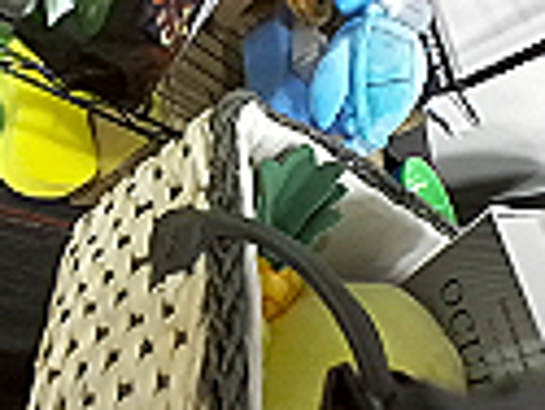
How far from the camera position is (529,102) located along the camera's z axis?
3.383 ft

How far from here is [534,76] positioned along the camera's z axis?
0.993m

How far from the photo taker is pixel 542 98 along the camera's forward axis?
1013 mm

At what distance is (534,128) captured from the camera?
1.083m
